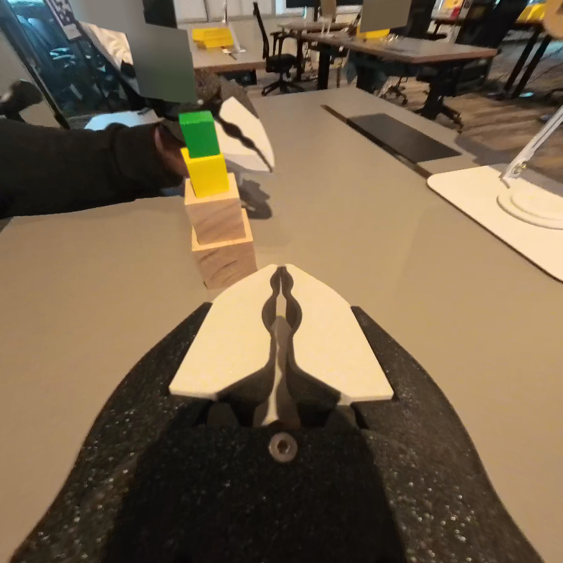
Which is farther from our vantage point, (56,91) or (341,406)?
(56,91)

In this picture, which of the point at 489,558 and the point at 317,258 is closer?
the point at 489,558

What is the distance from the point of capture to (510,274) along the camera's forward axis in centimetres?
22.8

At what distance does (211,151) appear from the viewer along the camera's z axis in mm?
159

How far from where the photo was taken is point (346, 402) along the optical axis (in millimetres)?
61

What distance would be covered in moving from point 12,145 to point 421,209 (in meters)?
0.510

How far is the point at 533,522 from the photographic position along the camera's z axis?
121mm

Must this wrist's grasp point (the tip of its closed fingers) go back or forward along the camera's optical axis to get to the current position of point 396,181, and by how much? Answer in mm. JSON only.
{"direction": "forward", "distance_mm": 208}

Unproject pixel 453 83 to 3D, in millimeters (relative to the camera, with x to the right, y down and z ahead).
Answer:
(1574, -1813, 2162)

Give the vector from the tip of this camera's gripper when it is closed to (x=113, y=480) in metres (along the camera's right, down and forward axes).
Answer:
(-0.031, 0.047, -0.099)

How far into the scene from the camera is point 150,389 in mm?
63

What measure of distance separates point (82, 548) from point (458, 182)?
0.449 metres

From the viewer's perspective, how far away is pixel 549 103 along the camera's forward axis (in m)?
3.098

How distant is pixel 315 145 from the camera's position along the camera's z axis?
44.9 cm

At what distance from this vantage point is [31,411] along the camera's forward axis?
0.534 feet

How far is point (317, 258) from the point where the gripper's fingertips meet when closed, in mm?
116

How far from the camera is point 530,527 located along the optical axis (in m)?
0.120

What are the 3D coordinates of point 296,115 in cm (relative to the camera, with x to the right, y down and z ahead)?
(3.6, -39.8, 56.7)

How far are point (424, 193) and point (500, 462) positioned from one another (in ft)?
0.998

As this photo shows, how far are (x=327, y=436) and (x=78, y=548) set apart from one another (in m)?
0.044

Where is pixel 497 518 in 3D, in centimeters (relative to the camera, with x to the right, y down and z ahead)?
(3.9, 4.3, 4.3)

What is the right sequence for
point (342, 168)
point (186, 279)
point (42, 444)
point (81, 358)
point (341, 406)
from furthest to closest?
1. point (342, 168)
2. point (186, 279)
3. point (81, 358)
4. point (42, 444)
5. point (341, 406)

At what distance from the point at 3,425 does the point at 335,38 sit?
12.451ft

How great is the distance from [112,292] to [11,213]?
24.4cm

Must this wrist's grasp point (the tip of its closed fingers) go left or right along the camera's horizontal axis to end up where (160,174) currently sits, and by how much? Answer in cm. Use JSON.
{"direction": "left", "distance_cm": 16.0}

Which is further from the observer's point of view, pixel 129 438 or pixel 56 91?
pixel 56 91

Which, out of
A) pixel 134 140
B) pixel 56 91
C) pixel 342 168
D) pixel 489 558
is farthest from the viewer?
pixel 56 91
